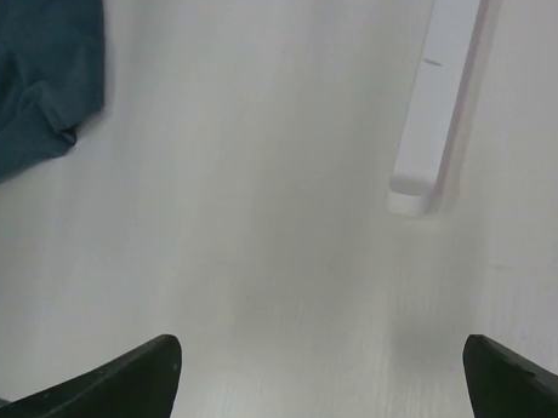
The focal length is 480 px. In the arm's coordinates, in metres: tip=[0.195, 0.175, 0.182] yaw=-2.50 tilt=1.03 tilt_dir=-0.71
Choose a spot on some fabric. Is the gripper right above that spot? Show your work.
Fabric: pixel (24, 45)
Going straight down, the gripper lands at: (414, 342)
Error right in the picture ≈ -0.321 m
Error up in the picture ≈ 0.251 m
Picture right, in the arm's axes = (cos(yaw), sin(yaw)) = (cos(-2.50), sin(-2.50)) = (-0.801, -0.598)
Picture up, in the arm's axes = (-sin(yaw), cos(yaw)) = (0.598, -0.801)
Move = error right * picture right + error up * picture up = -0.321 * (-0.801, -0.598) + 0.251 * (0.598, -0.801) = (0.407, -0.009) m
Goal = tip + move = (0.195, 0.175) + (0.407, -0.009) = (0.602, 0.166) m
Length of the move = sqrt(0.407^2 + (-0.009)^2) = 0.407 m
Lined up (within 0.02 m)? 0.407 >= 0.02, so no
